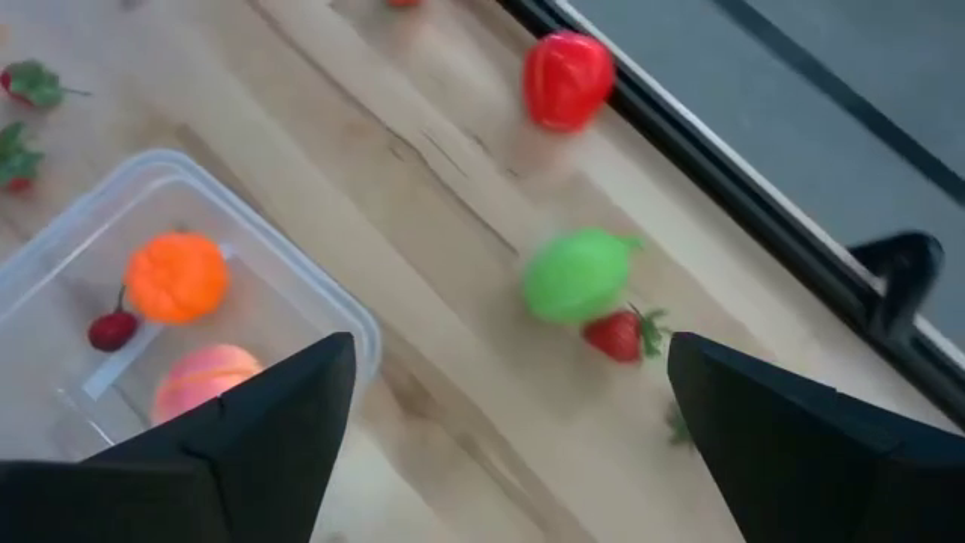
> If a cursor that belongs on the green ball sat on the orange @ (x=175, y=279) instead, which way would it be off, right or left?
left
> If a person described the green ball as being to the left of the orange @ (x=175, y=279) here, did they get it right?
no
> To wedge a folded napkin into the gap between the strawberry @ (x=614, y=334) and the cherry @ (x=112, y=329), which side of the cherry @ (x=112, y=329) should it go against, from the camera's view: left or right?
right
> Is the cherry @ (x=112, y=329) lost if only the right half of the frame is kept?
yes
